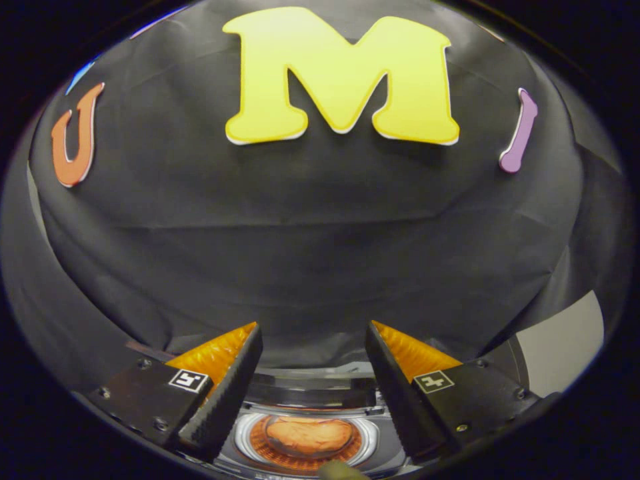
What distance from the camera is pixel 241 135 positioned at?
9.80 inches

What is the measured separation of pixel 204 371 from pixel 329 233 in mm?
323

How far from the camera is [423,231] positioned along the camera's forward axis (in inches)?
15.77

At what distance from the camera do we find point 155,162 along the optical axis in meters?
0.261

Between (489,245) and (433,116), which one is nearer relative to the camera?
(433,116)

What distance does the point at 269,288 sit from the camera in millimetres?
446

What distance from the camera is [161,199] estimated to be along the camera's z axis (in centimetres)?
30.7

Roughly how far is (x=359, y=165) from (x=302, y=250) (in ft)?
0.645

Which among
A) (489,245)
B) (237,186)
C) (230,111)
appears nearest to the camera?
(230,111)

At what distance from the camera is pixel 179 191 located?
302mm

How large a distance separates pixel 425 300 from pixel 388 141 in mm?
465

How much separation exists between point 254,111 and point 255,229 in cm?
21.8

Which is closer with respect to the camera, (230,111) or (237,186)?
(230,111)

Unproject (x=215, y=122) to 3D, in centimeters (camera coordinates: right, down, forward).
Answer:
(-14.4, -18.9, 23.5)

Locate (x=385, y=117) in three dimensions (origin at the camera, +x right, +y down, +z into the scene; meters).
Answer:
(0.088, -0.193, 0.244)

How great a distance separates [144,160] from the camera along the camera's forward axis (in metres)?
0.254

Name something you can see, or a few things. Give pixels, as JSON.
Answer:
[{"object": "washing machine", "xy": [313, 400]}]

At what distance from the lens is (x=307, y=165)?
0.295 metres
